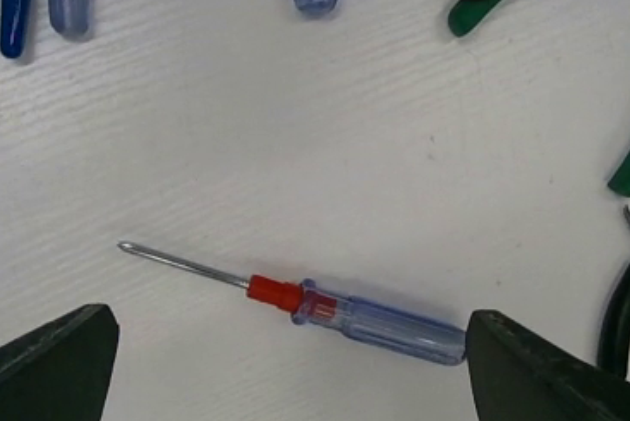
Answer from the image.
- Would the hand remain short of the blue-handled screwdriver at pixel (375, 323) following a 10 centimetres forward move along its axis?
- No
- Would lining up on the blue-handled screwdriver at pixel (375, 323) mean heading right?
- Yes
